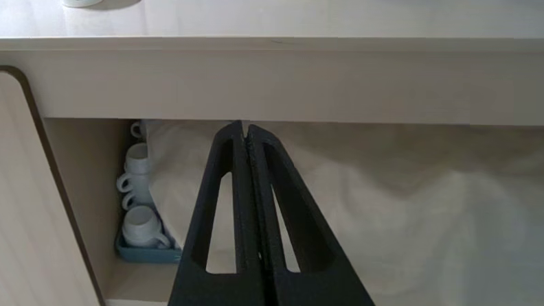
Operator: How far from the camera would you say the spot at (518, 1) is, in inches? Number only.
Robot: 21
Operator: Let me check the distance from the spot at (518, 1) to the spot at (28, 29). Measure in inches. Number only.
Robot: 21
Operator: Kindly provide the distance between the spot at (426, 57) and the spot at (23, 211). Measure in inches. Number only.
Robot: 22
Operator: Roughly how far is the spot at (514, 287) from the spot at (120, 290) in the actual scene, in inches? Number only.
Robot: 26
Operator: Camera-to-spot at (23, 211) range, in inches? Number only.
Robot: 23
